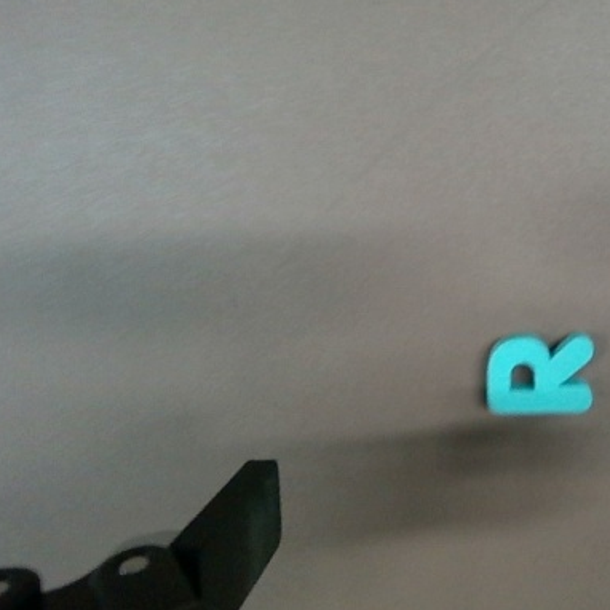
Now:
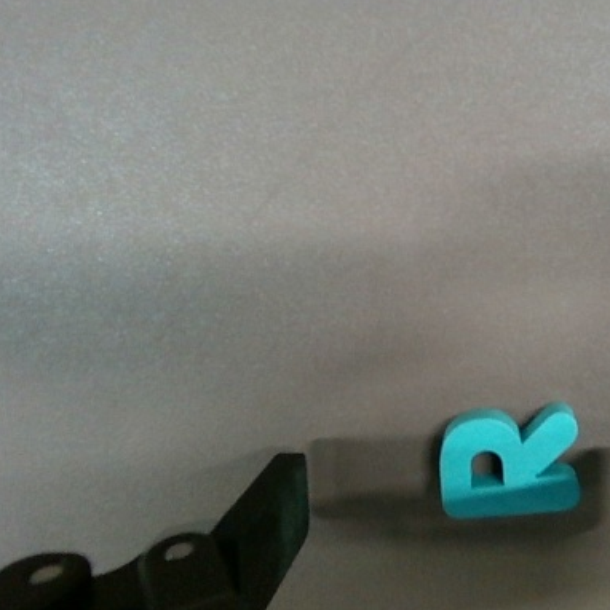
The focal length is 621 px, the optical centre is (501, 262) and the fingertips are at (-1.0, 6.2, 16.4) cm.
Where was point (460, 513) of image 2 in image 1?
[500, 410]
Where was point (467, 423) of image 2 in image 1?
[509, 343]
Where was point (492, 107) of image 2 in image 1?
[543, 105]
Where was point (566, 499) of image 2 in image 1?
[581, 404]
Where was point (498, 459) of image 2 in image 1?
[532, 371]
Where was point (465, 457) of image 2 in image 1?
[506, 368]
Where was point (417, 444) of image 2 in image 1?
[470, 357]
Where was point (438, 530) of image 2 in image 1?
[477, 429]
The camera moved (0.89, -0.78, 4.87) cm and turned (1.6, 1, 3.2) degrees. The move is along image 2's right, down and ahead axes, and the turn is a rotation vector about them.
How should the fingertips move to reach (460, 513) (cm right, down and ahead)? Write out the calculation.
Match in image 1: (500, 410)
Lens distortion: small
Corrected for the turn = (500, 410) rotated by (-1.6, -1, -3.2) degrees = (498, 429)
Shift in y = 429 - 513 = -84 px
Pixels from centre = 429 - 262 = 167 px
Depth = (focal length * move down - pixels from centre * move ahead) / shift = (621 * (-0.78) - 167 * 4.87) / (-84) = (-484.38 - 813.29) / (-84) = -1297.67 / (-84) = 15.4 cm
Right of the camera = (x - centre x) * depth / focal length = (460 - 501) * 15.4 / 621 = -1.0 cm
Down from the camera = (y - centre y) * depth / focal length = (513 - 262) * 15.4 / 621 = 6.2 cm
From the fingertips = (right, down, depth) - fingertips = (-1.0, 6.2, 15.4) - (-1.0, 6.2, 16.4) = (0.0, 0.0, -1.0) cm
Would the fingertips close on that exact spot? yes
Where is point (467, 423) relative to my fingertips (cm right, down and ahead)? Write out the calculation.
Match in image 1: (509, 343)
Lens distortion: small
Corrected for the turn = (509, 343) rotated by (-1.6, -1, -3.2) degrees = (503, 360)
Shift in y = 360 - 423 = -63 px
Pixels from centre = 360 - 262 = 98 px
Depth = (focal length * move down - pixels from centre * move ahead) / shift = (621 * (-0.78) - 98 * 4.87) / (-63) = (-484.38 - 477.26) / (-63) = -961.64 / (-63) = 15.3 cm
Right of the camera = (x - centre x) * depth / focal length = (467 - 501) * 15.3 / 621 = -0.8 cm
Down from the camera = (y - centre y) * depth / focal length = (423 - 262) * 15.3 / 621 = 4.0 cm
From the fingertips = (right, down, depth) - fingertips = (-0.8, 4.0, 15.3) - (-1.0, 6.2, 16.4) = (0.2, -2.2, -1.1) cm
Would the fingertips close on that exact spot? no
